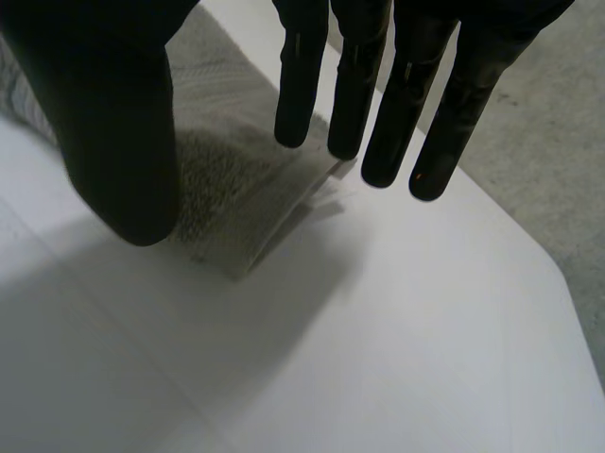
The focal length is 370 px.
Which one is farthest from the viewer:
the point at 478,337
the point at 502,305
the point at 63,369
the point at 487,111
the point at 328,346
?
the point at 487,111

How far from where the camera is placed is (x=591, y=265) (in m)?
0.540

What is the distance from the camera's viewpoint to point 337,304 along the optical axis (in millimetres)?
187

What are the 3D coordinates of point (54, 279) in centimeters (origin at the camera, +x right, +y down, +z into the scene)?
(-7.8, 1.8, 11.8)

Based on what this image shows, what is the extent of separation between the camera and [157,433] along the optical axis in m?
0.108

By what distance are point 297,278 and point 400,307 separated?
0.072 m

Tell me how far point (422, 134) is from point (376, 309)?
43.2 cm

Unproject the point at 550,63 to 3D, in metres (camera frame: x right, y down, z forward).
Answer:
(0.326, -0.207, 0.478)

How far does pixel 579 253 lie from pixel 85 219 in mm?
636

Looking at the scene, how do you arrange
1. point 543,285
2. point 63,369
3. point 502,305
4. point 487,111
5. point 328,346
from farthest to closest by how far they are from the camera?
1. point 487,111
2. point 543,285
3. point 502,305
4. point 328,346
5. point 63,369

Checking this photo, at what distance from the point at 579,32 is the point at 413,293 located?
0.450 meters

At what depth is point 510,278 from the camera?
365 millimetres

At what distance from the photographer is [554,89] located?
0.485 meters

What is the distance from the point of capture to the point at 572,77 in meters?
0.473

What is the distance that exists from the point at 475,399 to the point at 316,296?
0.364ft

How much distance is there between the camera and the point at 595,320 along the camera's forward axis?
1.850 ft

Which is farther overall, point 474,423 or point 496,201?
point 496,201

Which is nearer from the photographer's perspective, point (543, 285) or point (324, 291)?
point (324, 291)

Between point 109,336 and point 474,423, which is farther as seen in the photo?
point 474,423

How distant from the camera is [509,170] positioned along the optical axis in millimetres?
543

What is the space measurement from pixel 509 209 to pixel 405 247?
387 mm

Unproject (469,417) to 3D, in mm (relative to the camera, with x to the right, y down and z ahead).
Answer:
(88, 101, 191)

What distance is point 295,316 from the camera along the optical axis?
165mm
